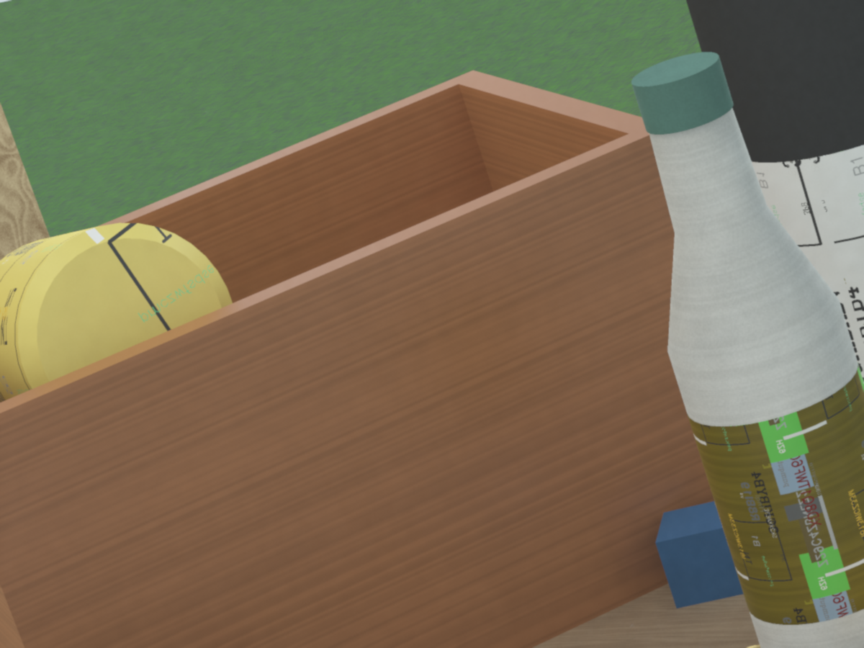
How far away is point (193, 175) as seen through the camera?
5.192 meters

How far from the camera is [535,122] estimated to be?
138.2 centimetres

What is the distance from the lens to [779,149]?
124.4 cm

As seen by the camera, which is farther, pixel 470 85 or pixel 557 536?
pixel 470 85

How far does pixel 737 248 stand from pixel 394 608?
0.785 ft

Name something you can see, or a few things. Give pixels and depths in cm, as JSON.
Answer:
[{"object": "block", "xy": [696, 556], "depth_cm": 128.2}]

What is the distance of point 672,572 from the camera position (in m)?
1.286

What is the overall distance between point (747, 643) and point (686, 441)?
100 mm

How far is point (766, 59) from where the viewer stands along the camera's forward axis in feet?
4.035

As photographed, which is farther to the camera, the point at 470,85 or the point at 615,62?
the point at 615,62

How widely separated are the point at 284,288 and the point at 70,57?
5.179m

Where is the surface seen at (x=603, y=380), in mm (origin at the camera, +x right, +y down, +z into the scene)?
(65, 22, 1291)

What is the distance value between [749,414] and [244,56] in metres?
4.810

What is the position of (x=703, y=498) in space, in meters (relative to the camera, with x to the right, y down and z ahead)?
(0.105, 0.068, 1.315)

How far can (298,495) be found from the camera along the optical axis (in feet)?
4.110

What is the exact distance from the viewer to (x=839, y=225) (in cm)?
124.5

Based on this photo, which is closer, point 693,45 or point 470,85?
point 470,85

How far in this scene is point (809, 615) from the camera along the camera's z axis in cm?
114.1
